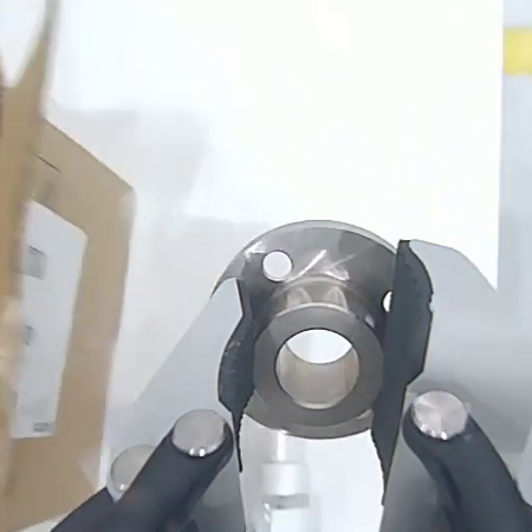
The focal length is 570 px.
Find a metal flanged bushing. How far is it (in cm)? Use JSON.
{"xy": [317, 281], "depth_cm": 12.8}
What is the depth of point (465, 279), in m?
0.111
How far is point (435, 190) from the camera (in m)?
0.412
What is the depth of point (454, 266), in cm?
11.4
